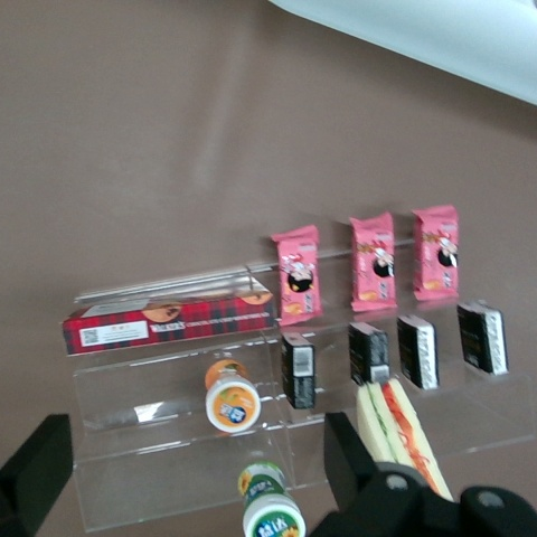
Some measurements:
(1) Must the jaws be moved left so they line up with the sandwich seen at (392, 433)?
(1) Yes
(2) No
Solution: (2) No
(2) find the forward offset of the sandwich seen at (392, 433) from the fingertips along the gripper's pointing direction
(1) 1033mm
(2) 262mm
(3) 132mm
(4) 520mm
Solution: (2) 262mm
